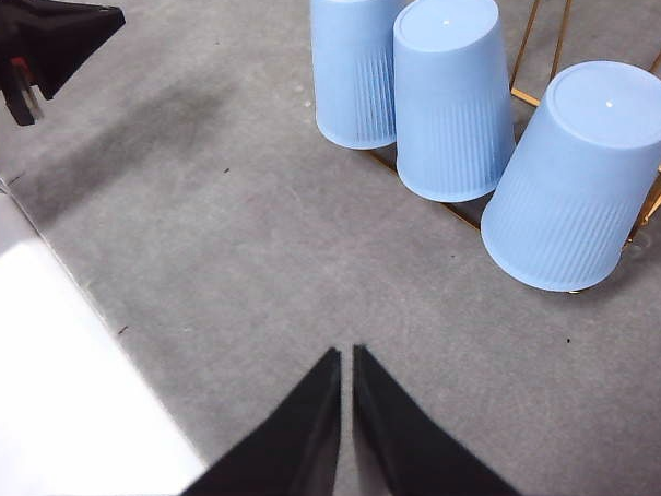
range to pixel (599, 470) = 273 millimetres
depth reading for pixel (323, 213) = 396 millimetres
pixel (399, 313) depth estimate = 341 millimetres
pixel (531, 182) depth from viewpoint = 239 millimetres
